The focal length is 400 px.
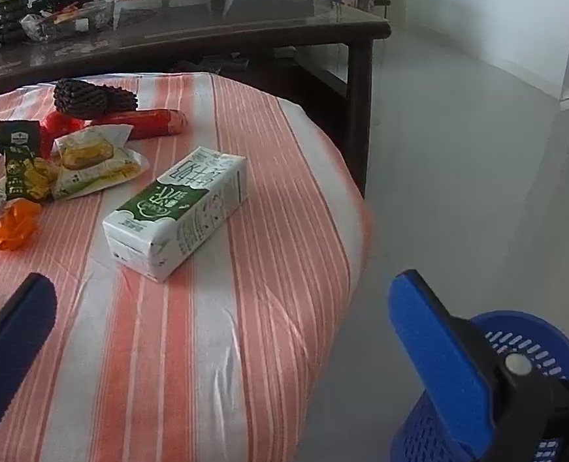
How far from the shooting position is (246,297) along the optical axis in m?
0.263

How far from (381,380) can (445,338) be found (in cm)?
69.8

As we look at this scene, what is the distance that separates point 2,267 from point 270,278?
0.687 feet

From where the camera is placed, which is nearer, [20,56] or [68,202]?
[68,202]

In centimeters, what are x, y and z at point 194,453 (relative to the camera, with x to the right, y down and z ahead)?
(-4.1, 11.6, 18.2)

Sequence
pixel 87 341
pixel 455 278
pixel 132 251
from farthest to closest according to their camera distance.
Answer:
pixel 455 278 → pixel 132 251 → pixel 87 341

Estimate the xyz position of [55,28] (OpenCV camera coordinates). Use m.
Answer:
(-0.498, -0.438, 0.699)

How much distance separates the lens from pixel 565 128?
62.69 inches

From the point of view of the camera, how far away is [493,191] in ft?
3.913

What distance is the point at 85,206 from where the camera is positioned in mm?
328

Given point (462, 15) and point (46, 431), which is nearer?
point (46, 431)

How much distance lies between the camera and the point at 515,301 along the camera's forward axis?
2.814ft

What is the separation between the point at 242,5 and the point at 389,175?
0.672m

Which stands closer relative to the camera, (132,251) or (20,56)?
(132,251)

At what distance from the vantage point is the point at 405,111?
1605mm

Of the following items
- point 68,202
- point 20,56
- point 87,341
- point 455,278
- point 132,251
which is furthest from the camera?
point 455,278

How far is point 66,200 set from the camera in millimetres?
332

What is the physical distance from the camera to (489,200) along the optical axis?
1151 mm

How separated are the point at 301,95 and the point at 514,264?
77.6 cm

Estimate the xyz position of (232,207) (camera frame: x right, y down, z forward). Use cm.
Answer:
(-4.2, -1.9, 32.3)

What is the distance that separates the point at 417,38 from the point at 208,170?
2.823 metres

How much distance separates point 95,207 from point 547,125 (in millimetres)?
1983

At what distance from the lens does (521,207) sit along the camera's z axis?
3.711 feet
